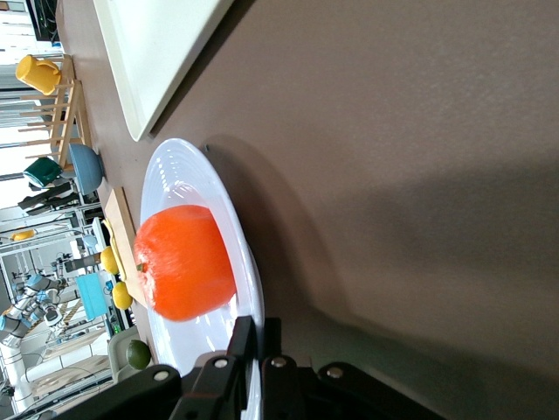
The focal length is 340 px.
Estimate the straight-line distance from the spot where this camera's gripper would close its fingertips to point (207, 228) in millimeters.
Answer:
64

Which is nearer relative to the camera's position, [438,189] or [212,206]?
[438,189]

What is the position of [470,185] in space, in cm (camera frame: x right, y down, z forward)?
(5.1, -0.7, 9.2)

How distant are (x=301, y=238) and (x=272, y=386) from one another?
78 mm

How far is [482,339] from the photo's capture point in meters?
0.099

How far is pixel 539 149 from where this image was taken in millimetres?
77

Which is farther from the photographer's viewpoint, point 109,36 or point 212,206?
point 109,36

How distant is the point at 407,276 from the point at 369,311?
0.029 metres

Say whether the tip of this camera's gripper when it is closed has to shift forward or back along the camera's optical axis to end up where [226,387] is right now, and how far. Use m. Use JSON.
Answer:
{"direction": "back", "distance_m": 0.062}

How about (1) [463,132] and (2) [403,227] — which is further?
(2) [403,227]

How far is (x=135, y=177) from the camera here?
0.502m

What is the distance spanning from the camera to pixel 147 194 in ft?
0.874

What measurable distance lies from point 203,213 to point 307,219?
6.8 centimetres

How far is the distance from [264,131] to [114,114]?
17.61 inches

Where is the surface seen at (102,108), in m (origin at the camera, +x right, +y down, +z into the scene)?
(-0.330, -0.188, 0.617)

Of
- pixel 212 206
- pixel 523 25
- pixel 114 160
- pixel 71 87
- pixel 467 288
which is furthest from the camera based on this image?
pixel 71 87

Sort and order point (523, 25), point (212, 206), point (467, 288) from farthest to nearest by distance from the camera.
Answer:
point (212, 206)
point (467, 288)
point (523, 25)

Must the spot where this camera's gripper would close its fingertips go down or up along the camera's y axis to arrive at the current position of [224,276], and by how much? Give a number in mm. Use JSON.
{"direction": "up", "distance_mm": 24}

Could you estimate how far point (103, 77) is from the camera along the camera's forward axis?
54.0cm

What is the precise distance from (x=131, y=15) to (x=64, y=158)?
80.6 centimetres

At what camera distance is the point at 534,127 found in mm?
76

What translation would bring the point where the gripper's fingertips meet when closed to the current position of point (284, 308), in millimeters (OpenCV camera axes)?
(12, -3, 35)

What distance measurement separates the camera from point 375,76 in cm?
10.9

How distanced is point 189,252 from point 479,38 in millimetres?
155

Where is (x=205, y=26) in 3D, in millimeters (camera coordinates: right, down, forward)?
(-40, -96, 175)

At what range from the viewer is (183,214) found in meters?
0.195

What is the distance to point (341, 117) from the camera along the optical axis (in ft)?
0.412
